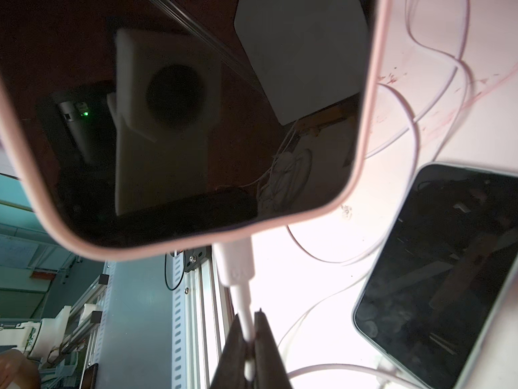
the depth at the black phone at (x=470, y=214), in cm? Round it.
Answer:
16 cm
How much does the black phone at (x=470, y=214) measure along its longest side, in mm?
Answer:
147 mm
